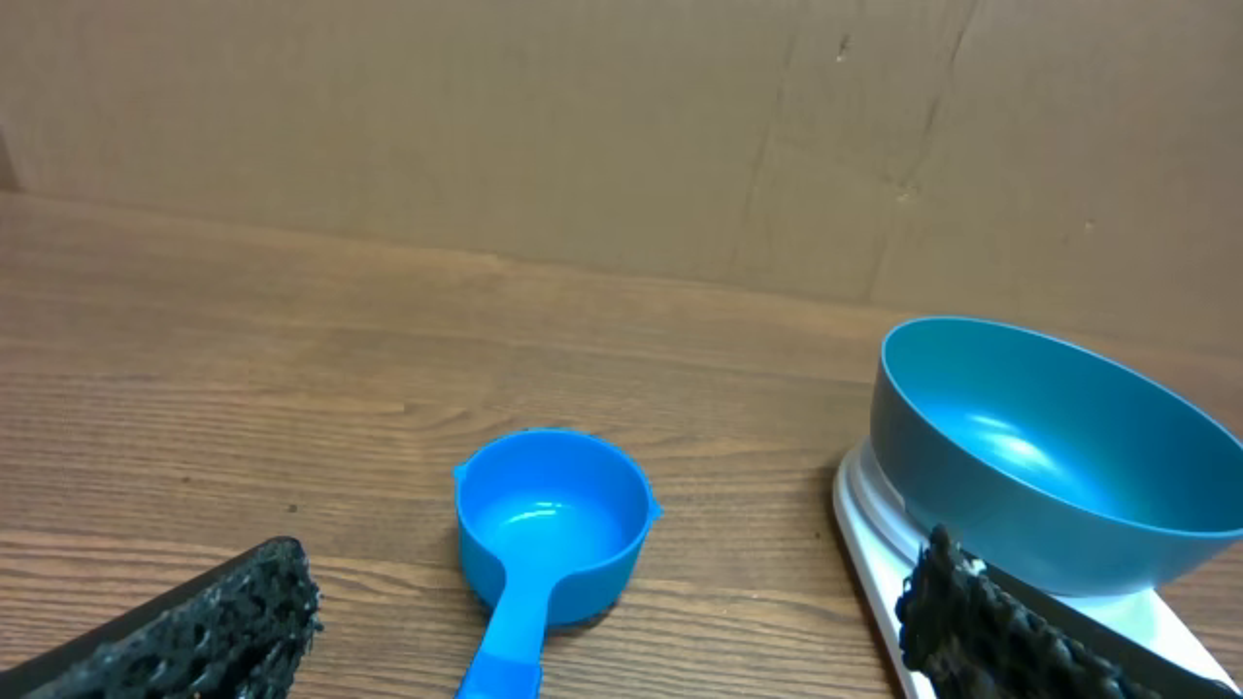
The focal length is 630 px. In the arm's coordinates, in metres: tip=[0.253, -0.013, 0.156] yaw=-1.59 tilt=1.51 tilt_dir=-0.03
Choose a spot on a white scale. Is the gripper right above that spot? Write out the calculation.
White scale: at (882, 534)
Going straight down, the gripper lands: below the image
Gap right in the image ≈ 0.155 m
Gap up in the image ≈ 0.164 m
Image right, in the arm's axes = (cos(yaw), sin(yaw)) = (cos(-1.59), sin(-1.59)) = (-0.019, -1.000)
Image up, in the arm's axes = (-sin(yaw), cos(yaw)) = (1.000, -0.019)
Move = gap right × image right + gap up × image up = 0.155 × (-0.019, -1.000) + 0.164 × (1.000, -0.019) = (0.161, -0.158) m
Goal = tip + move = (0.253, -0.013) + (0.161, -0.158) = (0.414, -0.171) m
Length of the move = √(0.161² + (-0.158)²) = 0.226 m
Lined up (within 0.02 m)? 0.226 ≥ 0.02, so no
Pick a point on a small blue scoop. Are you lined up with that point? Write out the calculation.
Small blue scoop: at (558, 511)
Going straight down, the gripper lands: below the image
Gap right in the image ≈ -0.007 m
Gap up in the image ≈ 0.170 m
Image right, in the arm's axes = (cos(yaw), sin(yaw)) = (cos(-1.59), sin(-1.59)) = (-0.019, -1.000)
Image up, in the arm's axes = (-sin(yaw), cos(yaw)) = (1.000, -0.019)
Move = gap right × image right + gap up × image up = -0.007 × (-0.019, -1.000) + 0.170 × (1.000, -0.019) = (0.170, 0.004) m
Goal = tip + move = (0.253, -0.013) + (0.170, 0.004) = (0.423, -0.009) m
Length of the move = √(0.170² + 0.004²) = 0.170 m
Lined up (within 0.02 m)? 0.170 ≥ 0.02, so no
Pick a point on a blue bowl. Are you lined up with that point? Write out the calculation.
Blue bowl: at (1073, 468)
Going straight down, the gripper lands: below the image
Gap right in the image ≈ 0.277 m
Gap up in the image ≈ 0.210 m
Image right, in the arm's axes = (cos(yaw), sin(yaw)) = (cos(-1.59), sin(-1.59)) = (-0.019, -1.000)
Image up, in the arm's axes = (-sin(yaw), cos(yaw)) = (1.000, -0.019)
Move = gap right × image right + gap up × image up = 0.277 × (-0.019, -1.000) + 0.210 × (1.000, -0.019) = (0.205, -0.281) m
Goal = tip + move = (0.253, -0.013) + (0.205, -0.281) = (0.458, -0.294) m
Length of the move = √(0.205² + (-0.281)²) = 0.348 m
Lined up (within 0.02 m)? 0.348 ≥ 0.02, so no
